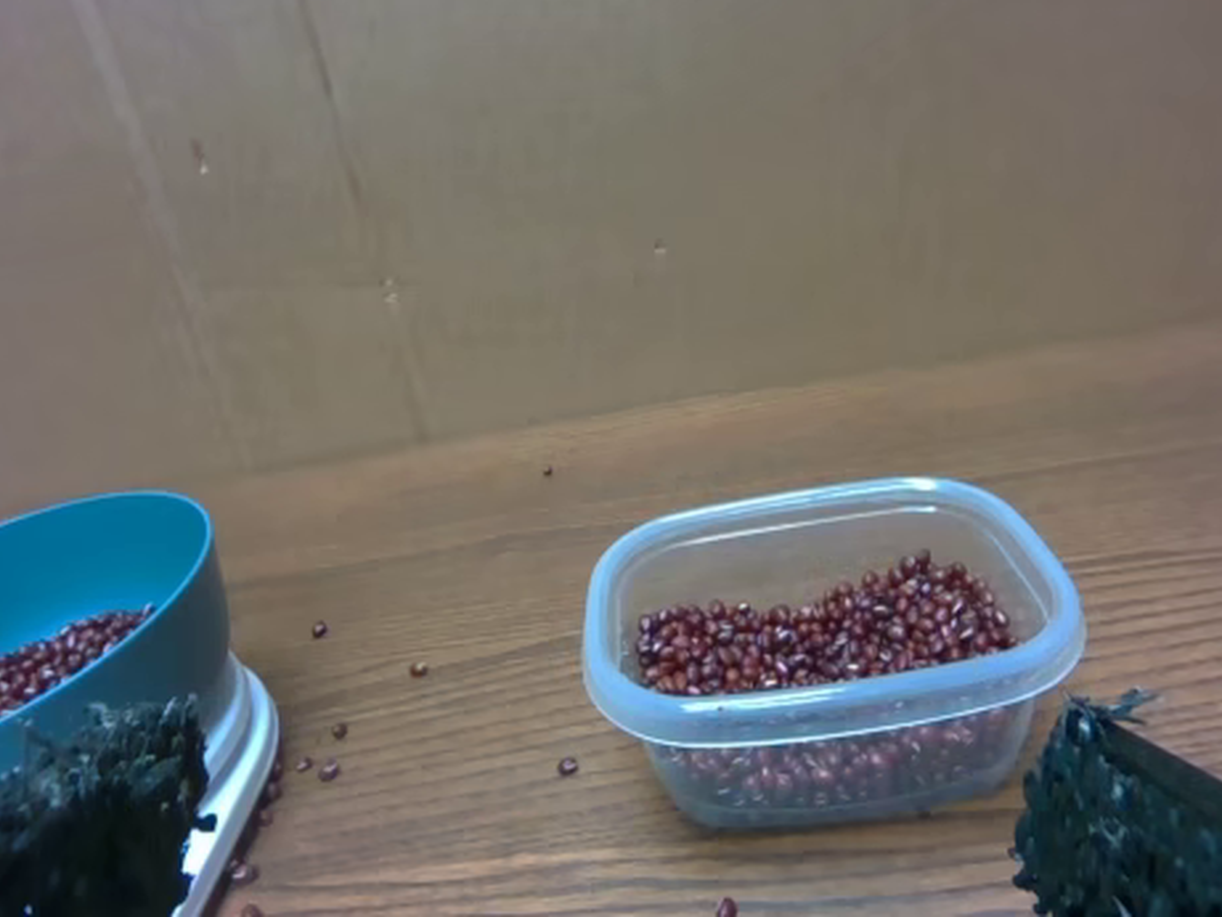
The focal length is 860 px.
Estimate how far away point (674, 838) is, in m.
0.299
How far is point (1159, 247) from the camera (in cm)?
59.1
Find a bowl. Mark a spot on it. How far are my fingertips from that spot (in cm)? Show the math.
Where the fingertips would meet: at (624, 751), depth ≈ 9.5 cm
Bowl: at (926, 727), depth ≈ 26.1 cm
Forward = object depth - fingertip depth = 26.1 - 9.5 = 16.6 cm
Right of the fingertips ≈ 9.2 cm
Down from the fingertips ≈ 5.4 cm
Straight-line distance = √(forward² + right² + down²) = √(16.6² + 9.2² + 5.4²) = 19.7 cm
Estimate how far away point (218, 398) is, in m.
0.637
